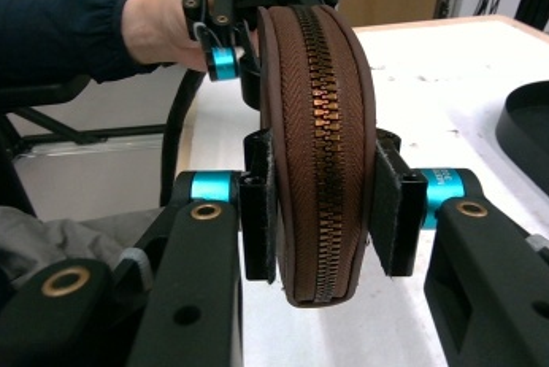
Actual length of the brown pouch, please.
3.9 inches
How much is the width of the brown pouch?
1.1 inches
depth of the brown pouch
3.7 inches
